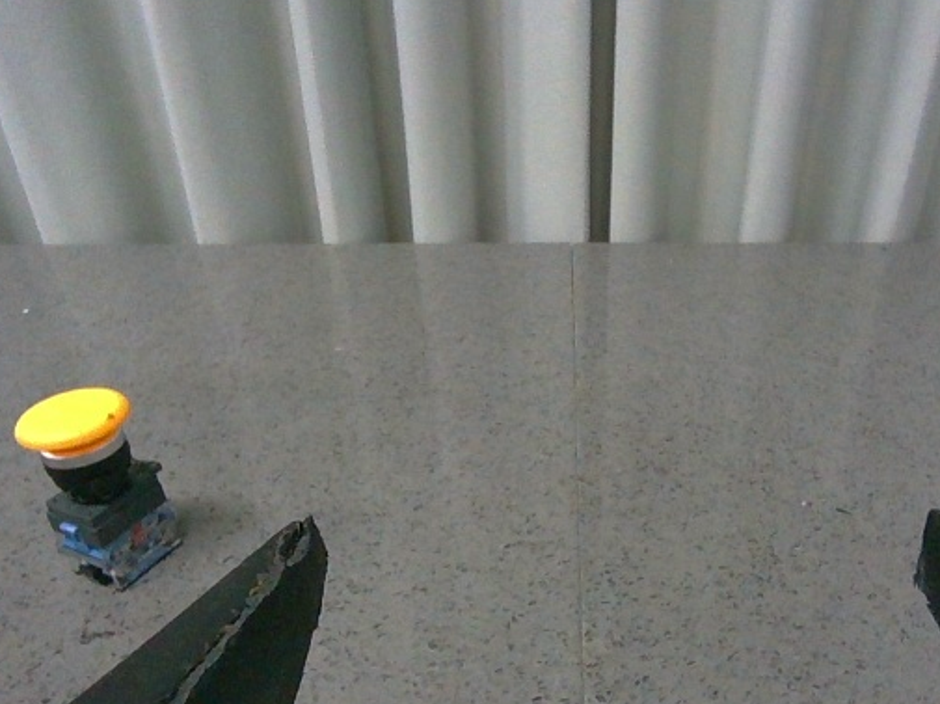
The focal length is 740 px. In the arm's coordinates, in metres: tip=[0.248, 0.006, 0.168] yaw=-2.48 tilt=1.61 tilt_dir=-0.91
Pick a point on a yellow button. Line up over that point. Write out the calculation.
Yellow button: at (69, 423)
Spot straight below the gripper: below the picture
Gap right in the picture ≈ -0.183 m
Gap up in the picture ≈ 0.153 m
Picture right, in the arm's axes = (cos(yaw), sin(yaw)) = (cos(-2.48), sin(-2.48)) = (-0.789, -0.614)
Picture up, in the arm's axes = (-sin(yaw), cos(yaw)) = (0.614, -0.789)
Move = gap right × picture right + gap up × picture up = -0.183 × (-0.789, -0.614) + 0.153 × (0.614, -0.789) = (0.238, -0.008) m
New position = tip + move = (0.248, 0.006) + (0.238, -0.008) = (0.486, -0.002) m
Distance to move = √(0.238² + (-0.008)²) = 0.238 m
Lined up before the move (within 0.02 m)? 0.238 ≥ 0.02, so no
